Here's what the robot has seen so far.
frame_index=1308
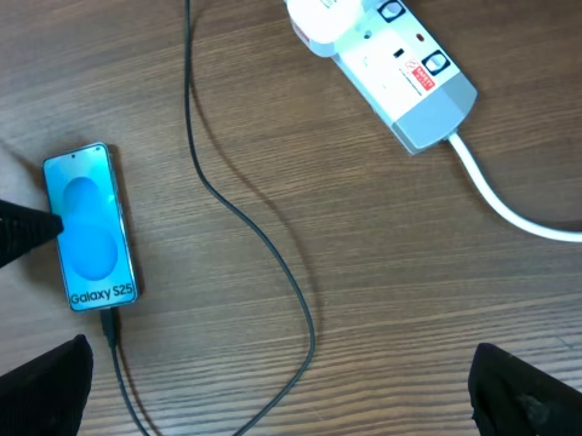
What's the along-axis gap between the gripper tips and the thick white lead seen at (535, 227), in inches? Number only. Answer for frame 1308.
7.7
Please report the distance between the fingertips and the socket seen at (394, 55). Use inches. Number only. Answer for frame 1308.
10.8
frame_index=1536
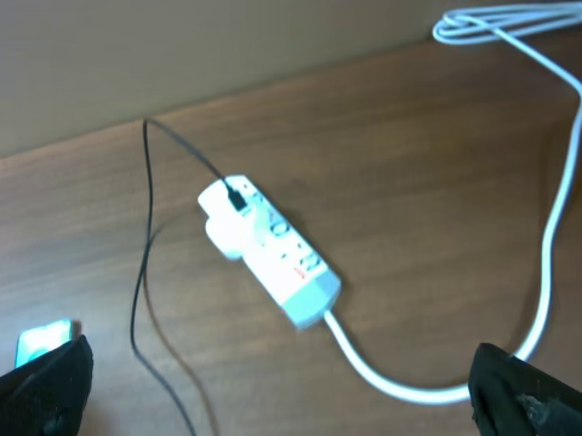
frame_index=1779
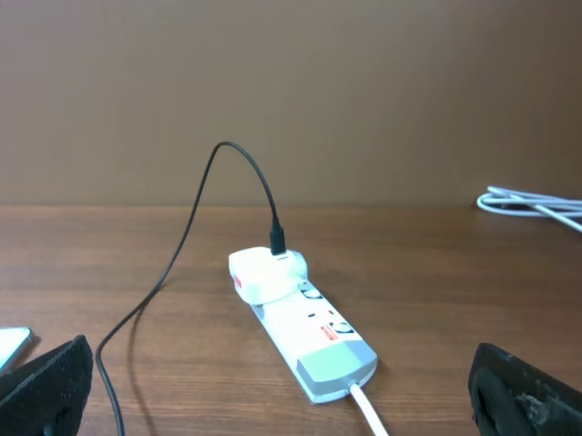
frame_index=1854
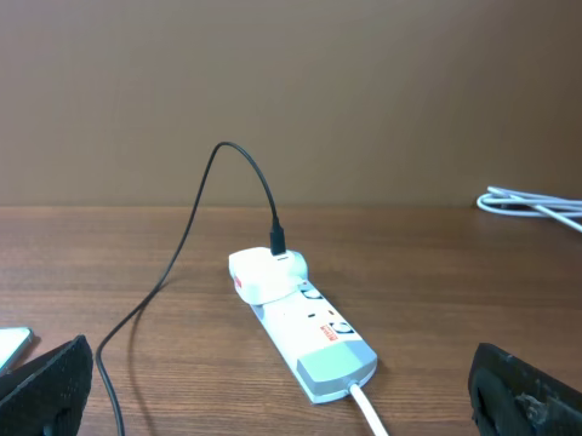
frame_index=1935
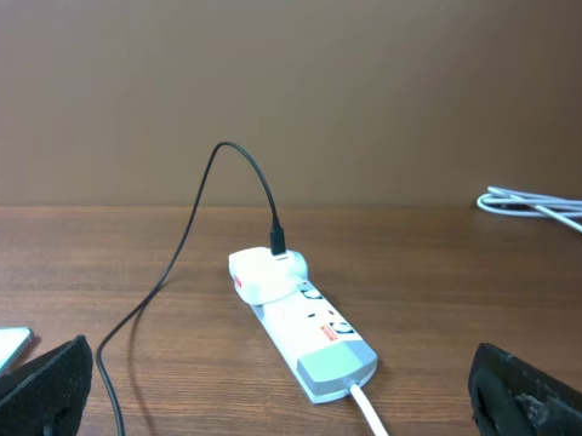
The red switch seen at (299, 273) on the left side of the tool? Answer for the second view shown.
nope
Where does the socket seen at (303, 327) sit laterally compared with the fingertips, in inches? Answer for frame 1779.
0.7 right
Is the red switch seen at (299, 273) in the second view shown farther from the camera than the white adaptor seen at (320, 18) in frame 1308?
yep
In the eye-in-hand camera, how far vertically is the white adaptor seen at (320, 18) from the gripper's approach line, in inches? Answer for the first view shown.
3.3 up
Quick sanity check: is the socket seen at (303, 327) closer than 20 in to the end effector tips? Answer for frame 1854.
yep
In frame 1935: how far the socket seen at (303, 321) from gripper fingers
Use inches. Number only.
10.4
